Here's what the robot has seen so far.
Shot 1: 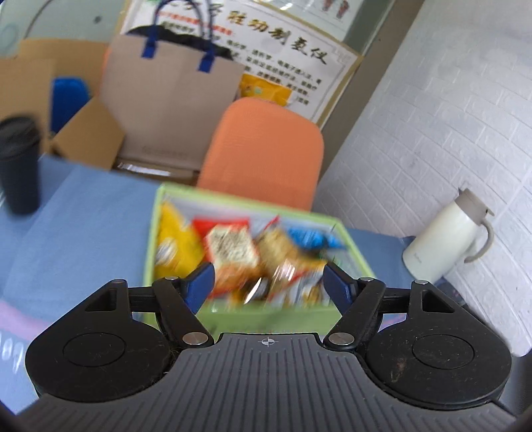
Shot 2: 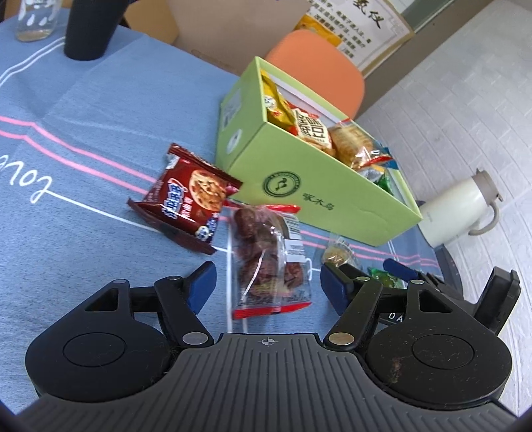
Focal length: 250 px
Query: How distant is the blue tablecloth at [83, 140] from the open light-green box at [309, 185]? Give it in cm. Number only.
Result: 21.4
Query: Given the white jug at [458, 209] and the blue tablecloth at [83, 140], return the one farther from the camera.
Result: white jug
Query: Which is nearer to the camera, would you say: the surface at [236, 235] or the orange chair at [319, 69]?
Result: surface at [236, 235]
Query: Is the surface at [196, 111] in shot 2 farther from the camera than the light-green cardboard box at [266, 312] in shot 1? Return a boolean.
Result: true
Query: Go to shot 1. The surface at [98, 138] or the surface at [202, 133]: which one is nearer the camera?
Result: surface at [98, 138]
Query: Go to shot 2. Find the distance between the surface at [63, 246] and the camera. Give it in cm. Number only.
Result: 11.8
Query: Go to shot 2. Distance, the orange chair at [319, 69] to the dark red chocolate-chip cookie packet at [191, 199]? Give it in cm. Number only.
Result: 65.3
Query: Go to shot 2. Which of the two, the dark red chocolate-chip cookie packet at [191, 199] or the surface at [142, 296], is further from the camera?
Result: dark red chocolate-chip cookie packet at [191, 199]
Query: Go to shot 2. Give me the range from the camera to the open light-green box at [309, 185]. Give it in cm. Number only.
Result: 23.5
